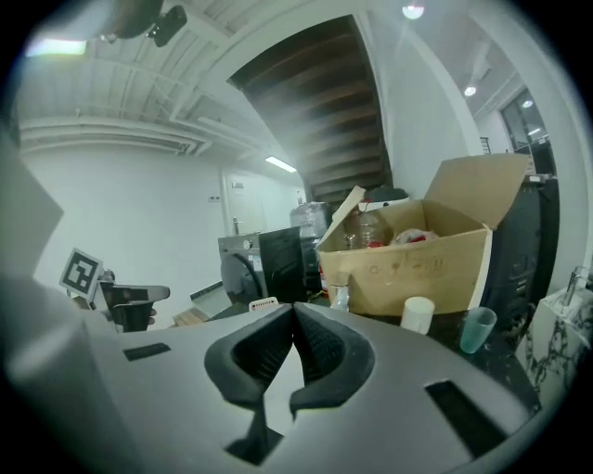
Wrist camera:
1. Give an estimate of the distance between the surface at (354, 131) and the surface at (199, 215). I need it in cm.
248.6 centimeters
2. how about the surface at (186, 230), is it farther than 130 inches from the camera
no
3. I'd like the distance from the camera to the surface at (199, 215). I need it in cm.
190.5 centimeters
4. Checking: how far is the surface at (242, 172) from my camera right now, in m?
2.728 meters
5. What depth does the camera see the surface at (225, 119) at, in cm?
144.0 centimeters
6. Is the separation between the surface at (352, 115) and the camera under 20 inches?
no
